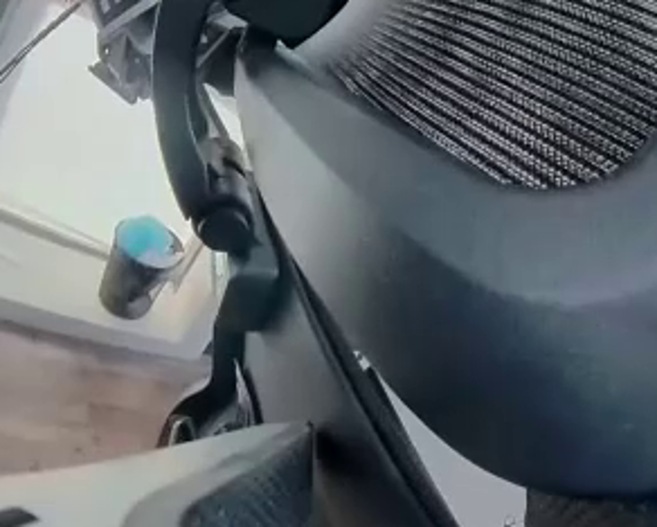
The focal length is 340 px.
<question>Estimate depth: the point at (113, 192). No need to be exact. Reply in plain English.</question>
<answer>114 cm, roughly.</answer>
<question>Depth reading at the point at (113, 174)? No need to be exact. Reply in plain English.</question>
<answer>Its depth is about 112 cm.</answer>
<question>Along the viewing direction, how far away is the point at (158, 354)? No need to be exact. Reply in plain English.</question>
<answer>Approximately 119 cm.</answer>
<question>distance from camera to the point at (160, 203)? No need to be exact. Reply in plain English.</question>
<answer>Looks like 124 cm.</answer>
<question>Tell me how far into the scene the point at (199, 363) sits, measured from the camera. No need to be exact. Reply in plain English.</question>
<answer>Estimated at 127 cm.</answer>
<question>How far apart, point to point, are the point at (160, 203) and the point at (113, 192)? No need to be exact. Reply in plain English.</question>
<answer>Approximately 17 cm.</answer>
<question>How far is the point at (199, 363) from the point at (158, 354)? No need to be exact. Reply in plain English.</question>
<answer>15 cm</answer>
